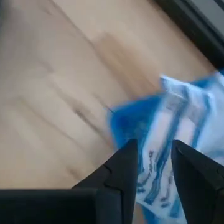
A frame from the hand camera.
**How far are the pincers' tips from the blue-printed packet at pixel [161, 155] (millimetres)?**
21 mm

